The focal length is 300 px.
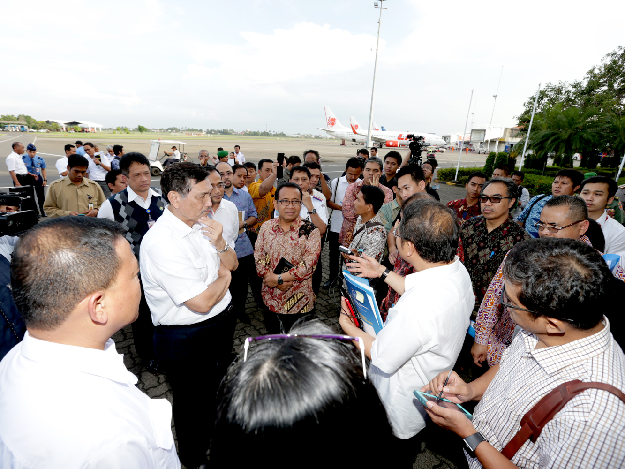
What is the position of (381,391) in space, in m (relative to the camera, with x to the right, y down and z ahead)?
(0.44, 1.02, 1.94)

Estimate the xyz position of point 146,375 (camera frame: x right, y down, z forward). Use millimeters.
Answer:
(-1835, 1563, 3219)

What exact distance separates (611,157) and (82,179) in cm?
3835

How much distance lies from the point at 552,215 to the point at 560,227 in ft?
0.41

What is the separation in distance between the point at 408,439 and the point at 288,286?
153 centimetres

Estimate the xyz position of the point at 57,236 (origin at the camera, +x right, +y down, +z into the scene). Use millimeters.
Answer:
(-909, 7, 1026)

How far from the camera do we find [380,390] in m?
1.97

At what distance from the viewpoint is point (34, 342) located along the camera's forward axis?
0.95 meters

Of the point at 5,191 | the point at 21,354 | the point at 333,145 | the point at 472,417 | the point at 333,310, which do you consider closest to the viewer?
the point at 21,354

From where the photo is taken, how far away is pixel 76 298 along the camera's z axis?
3.28 ft

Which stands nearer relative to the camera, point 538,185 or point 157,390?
point 157,390

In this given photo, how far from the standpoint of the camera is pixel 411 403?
181 centimetres

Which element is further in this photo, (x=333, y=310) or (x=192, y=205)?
(x=333, y=310)

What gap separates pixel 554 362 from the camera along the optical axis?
4.07 ft

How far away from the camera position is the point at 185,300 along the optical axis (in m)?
1.84

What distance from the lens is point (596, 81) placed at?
29841mm

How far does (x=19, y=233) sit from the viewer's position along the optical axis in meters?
2.14

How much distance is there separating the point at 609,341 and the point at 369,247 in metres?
2.05

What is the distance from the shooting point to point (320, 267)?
4029 millimetres

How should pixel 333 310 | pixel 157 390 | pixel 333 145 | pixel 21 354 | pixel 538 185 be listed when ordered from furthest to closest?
pixel 333 145, pixel 538 185, pixel 333 310, pixel 157 390, pixel 21 354

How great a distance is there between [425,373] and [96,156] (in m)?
13.1

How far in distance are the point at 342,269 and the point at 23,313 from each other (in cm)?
235

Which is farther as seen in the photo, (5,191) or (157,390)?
(5,191)
